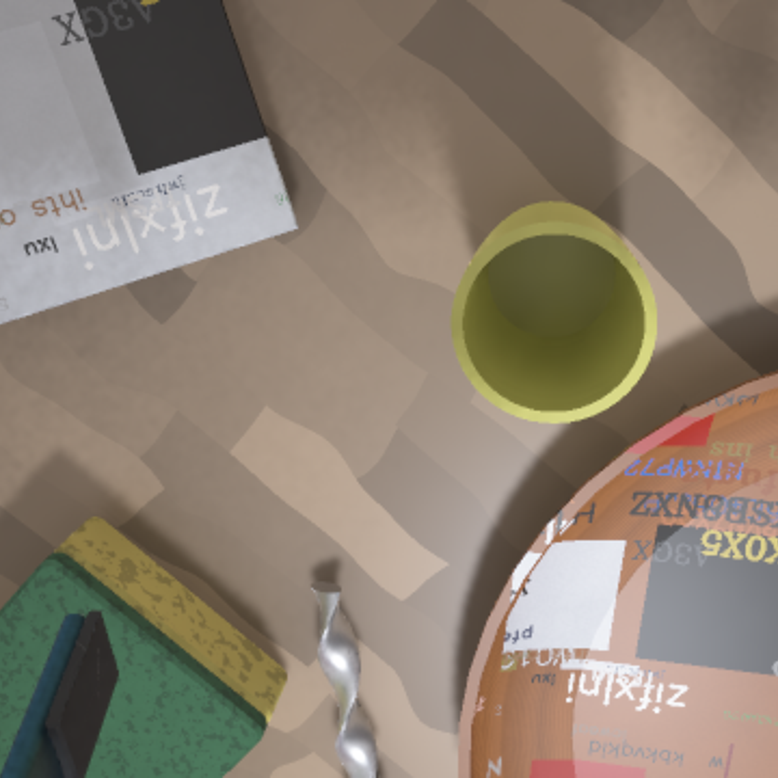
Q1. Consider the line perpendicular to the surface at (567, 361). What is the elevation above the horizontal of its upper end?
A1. 3°

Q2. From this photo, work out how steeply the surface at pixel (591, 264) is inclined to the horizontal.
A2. 0°

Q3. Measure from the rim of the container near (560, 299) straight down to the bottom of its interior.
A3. 49 millimeters

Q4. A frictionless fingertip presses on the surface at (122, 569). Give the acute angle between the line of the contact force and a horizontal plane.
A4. 0°

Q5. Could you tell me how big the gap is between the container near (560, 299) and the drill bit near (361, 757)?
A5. 70 millimeters

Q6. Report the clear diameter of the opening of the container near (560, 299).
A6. 30 millimeters

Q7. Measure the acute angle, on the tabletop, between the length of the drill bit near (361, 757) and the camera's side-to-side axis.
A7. 81°

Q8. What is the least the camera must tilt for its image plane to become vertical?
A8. 72°

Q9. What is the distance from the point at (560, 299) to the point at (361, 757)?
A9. 120 millimeters

